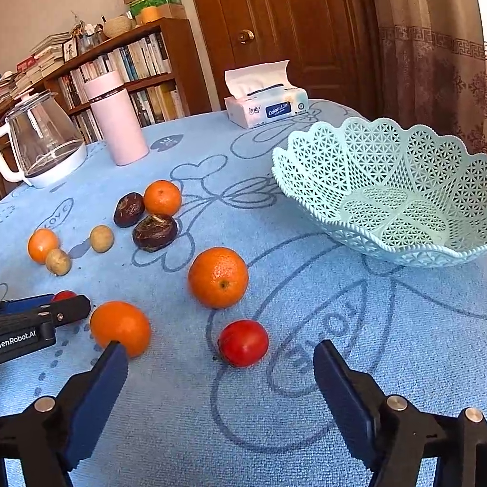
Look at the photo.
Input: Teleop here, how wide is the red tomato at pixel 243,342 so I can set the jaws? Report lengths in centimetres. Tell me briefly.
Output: The true width of the red tomato at pixel 243,342 is 2.8cm.
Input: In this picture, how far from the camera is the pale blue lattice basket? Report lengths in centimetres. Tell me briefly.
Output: The pale blue lattice basket lies at roughly 23.4cm from the camera.
